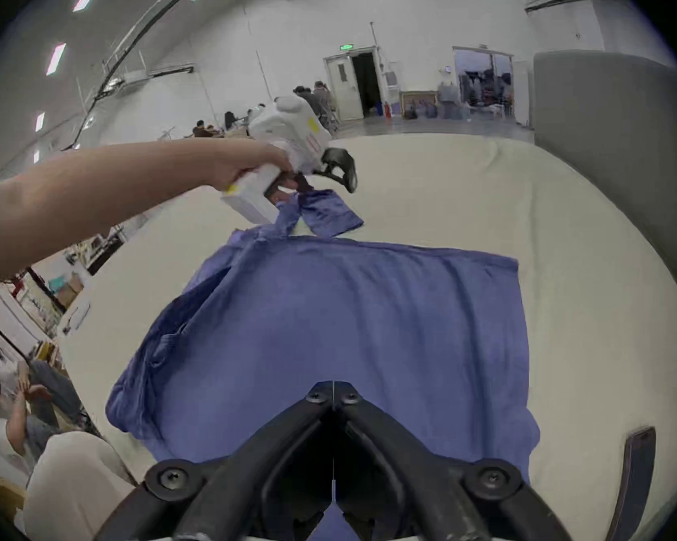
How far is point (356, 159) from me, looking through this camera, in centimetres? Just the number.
75.4
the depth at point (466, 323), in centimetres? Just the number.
23.0
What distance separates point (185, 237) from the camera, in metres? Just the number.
0.587
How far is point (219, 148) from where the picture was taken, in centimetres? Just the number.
25.6
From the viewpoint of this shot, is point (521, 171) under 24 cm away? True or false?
false
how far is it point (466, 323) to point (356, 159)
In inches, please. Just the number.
27.3
